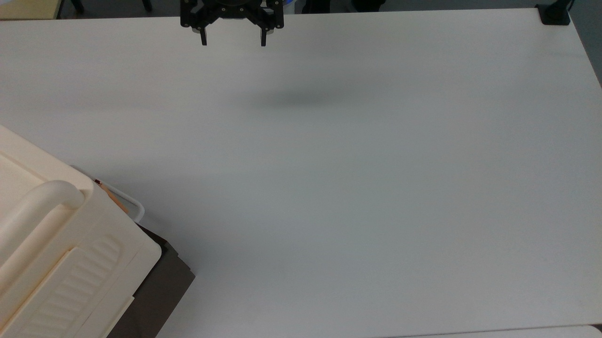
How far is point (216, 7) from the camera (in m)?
0.593
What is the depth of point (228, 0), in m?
0.552
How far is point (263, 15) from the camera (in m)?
0.644
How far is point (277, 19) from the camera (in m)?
0.626
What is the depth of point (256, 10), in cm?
62.8
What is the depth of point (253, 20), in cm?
61.8
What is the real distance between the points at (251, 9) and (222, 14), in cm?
4.2
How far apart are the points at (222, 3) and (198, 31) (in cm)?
10.4
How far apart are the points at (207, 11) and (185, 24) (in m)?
0.039
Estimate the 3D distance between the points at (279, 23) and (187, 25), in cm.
13.7
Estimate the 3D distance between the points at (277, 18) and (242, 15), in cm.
5.4
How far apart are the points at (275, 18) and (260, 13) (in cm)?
2.4
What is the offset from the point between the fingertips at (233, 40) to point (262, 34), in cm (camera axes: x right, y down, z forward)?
4.8, -0.1, -2.3
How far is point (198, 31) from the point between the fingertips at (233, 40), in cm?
6.0
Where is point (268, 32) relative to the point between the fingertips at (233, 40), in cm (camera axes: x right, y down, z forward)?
5.8, -0.6, -2.2
